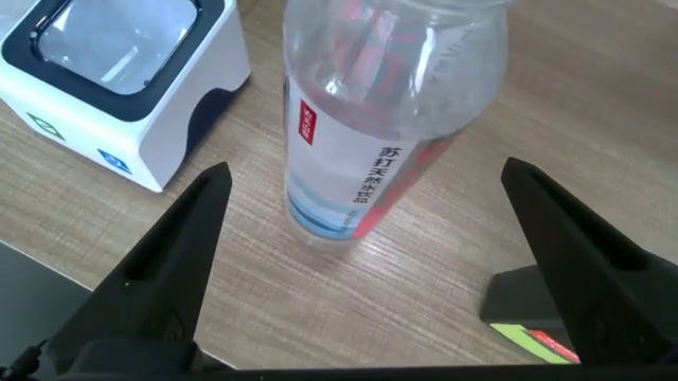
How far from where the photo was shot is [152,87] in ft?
0.63

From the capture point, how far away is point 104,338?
0.220 feet

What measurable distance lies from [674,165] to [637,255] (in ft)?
0.93

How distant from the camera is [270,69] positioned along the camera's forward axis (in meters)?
0.27

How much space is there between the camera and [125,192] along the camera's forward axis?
0.748ft

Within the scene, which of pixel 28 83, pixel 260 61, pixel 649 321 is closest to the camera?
pixel 649 321

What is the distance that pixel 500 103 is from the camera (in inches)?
11.17

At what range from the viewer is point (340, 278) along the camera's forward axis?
9.08 inches

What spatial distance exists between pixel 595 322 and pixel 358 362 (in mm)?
162

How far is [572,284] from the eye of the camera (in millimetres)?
93

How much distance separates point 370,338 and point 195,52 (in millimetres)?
206

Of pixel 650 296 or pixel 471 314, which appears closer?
pixel 650 296

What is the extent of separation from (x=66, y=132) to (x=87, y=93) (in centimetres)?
3.6

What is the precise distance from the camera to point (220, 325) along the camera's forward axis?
0.702 ft

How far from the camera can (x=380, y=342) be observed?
0.723 ft

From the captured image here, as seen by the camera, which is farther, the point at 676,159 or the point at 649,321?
the point at 676,159

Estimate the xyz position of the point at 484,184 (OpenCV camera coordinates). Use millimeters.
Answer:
(111, -4, 261)

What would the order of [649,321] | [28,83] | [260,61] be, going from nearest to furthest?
[649,321] → [28,83] → [260,61]

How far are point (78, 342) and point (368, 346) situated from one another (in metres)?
0.18

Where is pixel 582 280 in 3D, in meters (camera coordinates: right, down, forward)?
(0.064, 0.024, 0.090)

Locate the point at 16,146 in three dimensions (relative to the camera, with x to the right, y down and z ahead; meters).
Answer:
(-0.217, -0.029, 0.228)

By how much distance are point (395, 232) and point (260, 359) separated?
0.12 meters

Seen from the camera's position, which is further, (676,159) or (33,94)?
(676,159)
